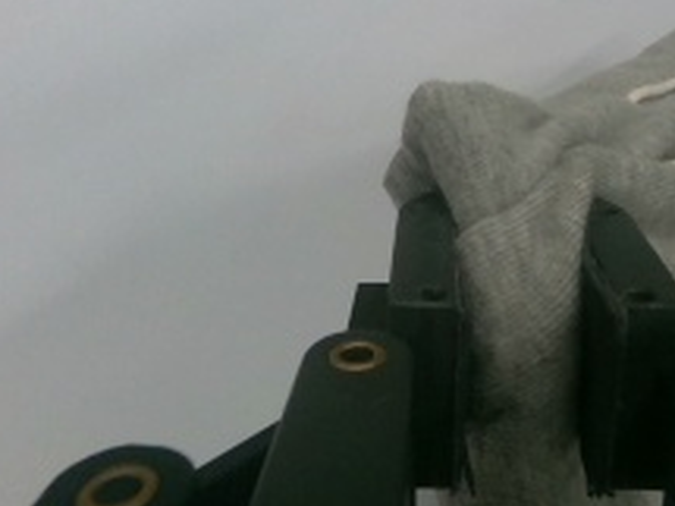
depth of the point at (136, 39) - 24.4 centimeters
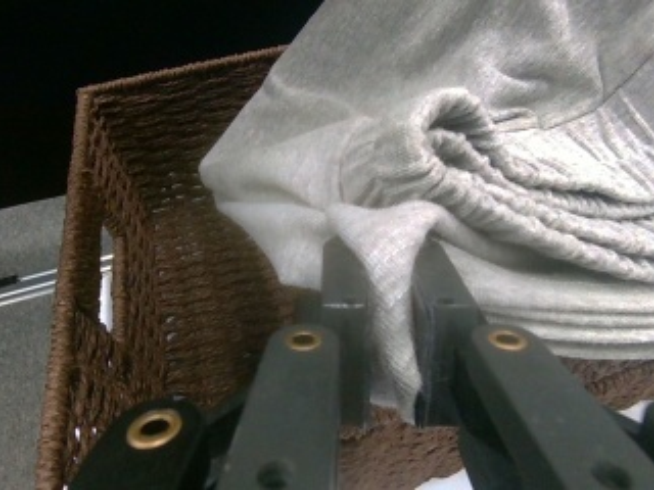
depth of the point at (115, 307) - 21.7 centimeters
